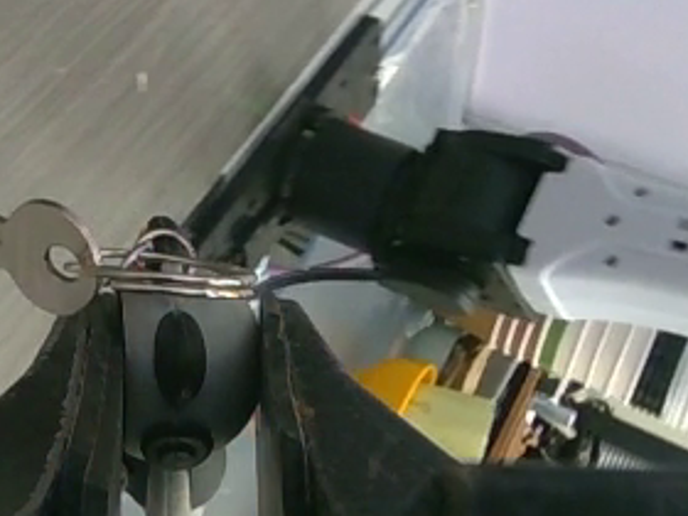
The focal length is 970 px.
the spot at column 539, row 445 vs the spot at column 303, row 77 nearer	The spot at column 303, row 77
distance camera to the spot at column 389, row 377	0.834 metres
which nearer the spot at column 70, row 337 vs the spot at column 504, row 116	The spot at column 70, row 337
3D dist the spot at column 539, row 445 to the spot at column 303, row 77	3.202 metres
distance from camera to the spot at column 97, row 138	0.355 metres
the spot at column 384, row 197 distance from lens	0.489 metres
the spot at column 70, row 337 ↔ the spot at column 389, row 377 distance	0.728 metres
